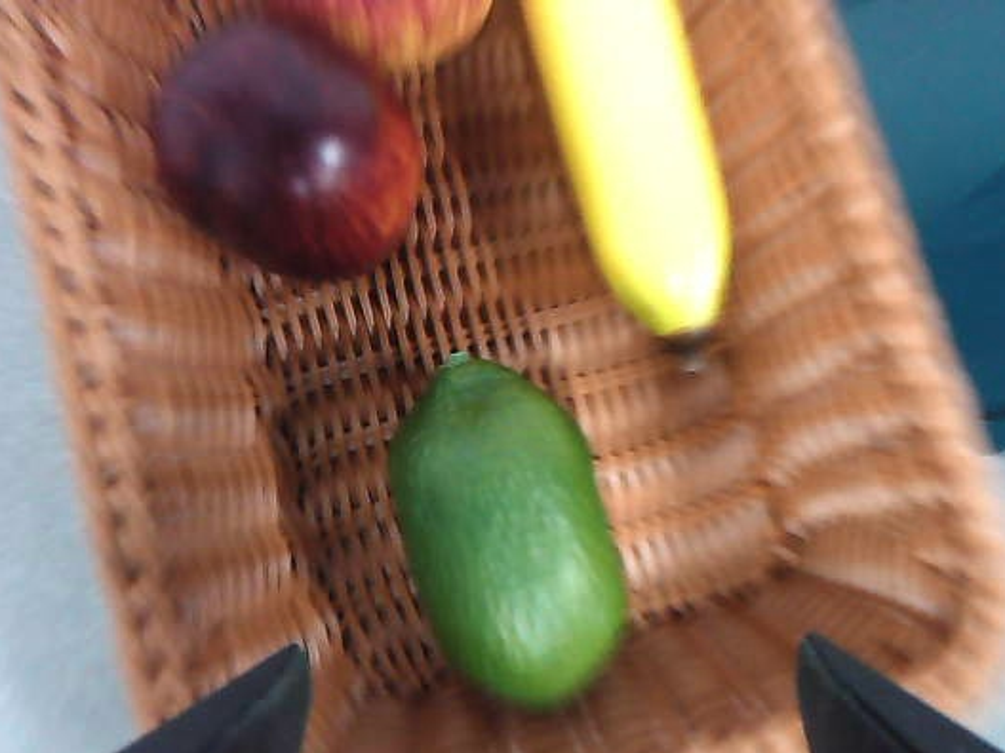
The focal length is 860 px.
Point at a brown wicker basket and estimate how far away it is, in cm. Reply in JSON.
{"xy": [798, 485], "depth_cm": 24.2}
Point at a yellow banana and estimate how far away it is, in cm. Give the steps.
Position in the image: (615, 65)
Opposite edges: (572, 177), (712, 140)
Apparent size = sqrt((712 - 572)**2 + (177 - 140)**2) = 145 px
Physical size ~ 3.8 cm
Distance from the camera = focal length * physical size / apparent size = 860 * 3.8 / 145 = 22.5 cm
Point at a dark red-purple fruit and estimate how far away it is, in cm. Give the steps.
Position in the image: (290, 156)
Opposite edges: (230, 242), (349, 57)
Apparent size = sqrt((349 - 230)**2 + (242 - 57)**2) = 220 px
Physical size ~ 5.2 cm
Distance from the camera = focal length * physical size / apparent size = 860 * 5.2 / 220 = 20.3 cm
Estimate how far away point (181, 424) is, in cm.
20.7
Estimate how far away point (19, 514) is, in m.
0.248
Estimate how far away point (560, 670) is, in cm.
19.8
